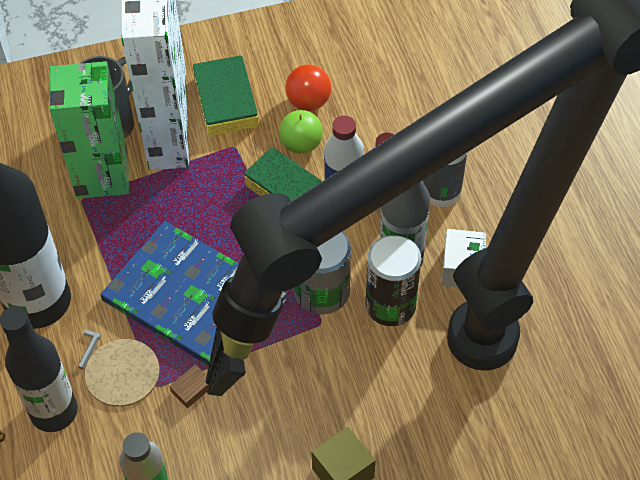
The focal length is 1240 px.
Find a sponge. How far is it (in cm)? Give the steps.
Location: (225, 95)
Edge pixels: (200, 101), (250, 89)
Size in the image = sqrt((250 - 200)^2 + (101 - 89)^2) = 51 px
Physical size: about 7.3 cm
Depth = focal length * physical size / size in the image = 1240 * 7.3 / 51 = 177.5 cm
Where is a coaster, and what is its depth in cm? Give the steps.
Location: (122, 372)
Edge pixels: (85, 373), (158, 373)
Size in the image = 158 - 85 = 73 px
Physical size: about 9.2 cm
Depth = focal length * physical size / size in the image = 1240 * 9.2 / 73 = 156.3 cm
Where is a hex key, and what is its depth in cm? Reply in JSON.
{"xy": [90, 347], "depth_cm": 158.4}
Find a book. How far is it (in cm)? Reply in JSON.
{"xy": [174, 289], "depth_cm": 161.9}
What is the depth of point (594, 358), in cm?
157.8
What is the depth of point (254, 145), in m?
1.770
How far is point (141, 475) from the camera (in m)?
1.399
